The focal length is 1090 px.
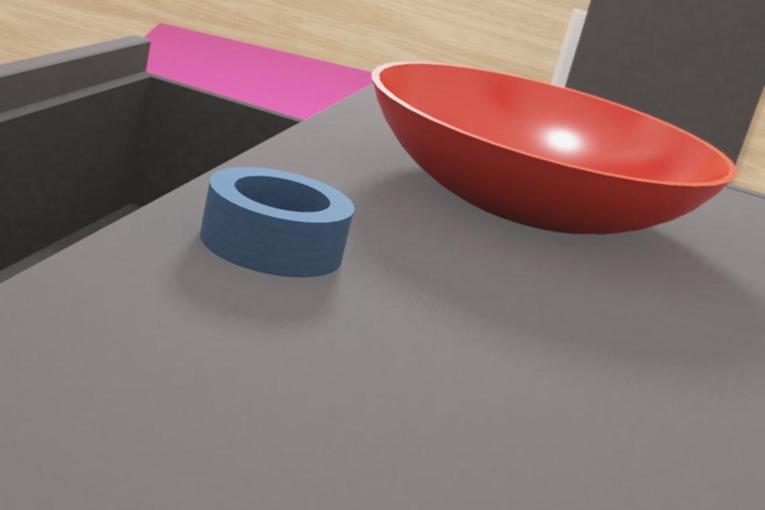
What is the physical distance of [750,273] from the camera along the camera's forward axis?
46.3 cm

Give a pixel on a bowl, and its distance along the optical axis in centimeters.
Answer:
[551, 136], 53.6 centimeters

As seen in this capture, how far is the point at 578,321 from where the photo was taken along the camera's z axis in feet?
1.20

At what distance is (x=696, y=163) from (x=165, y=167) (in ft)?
1.08

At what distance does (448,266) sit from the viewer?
15.17 inches

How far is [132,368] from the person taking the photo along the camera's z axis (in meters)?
0.27

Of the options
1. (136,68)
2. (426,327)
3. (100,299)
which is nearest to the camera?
(100,299)

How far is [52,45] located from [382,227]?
3414 mm

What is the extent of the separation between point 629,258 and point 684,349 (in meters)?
0.08

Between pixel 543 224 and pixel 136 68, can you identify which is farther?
pixel 136 68

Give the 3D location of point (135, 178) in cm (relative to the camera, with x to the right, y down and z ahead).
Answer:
(-15.4, -4.8, 68.1)

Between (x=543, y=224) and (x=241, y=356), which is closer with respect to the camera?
(x=241, y=356)

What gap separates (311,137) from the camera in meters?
0.50

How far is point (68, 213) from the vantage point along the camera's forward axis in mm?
609

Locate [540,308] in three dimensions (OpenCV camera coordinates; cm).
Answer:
(5.3, 1.8, 36.9)

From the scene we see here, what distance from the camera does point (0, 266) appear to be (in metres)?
0.56

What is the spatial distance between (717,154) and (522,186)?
4.77 inches

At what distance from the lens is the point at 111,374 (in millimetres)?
263
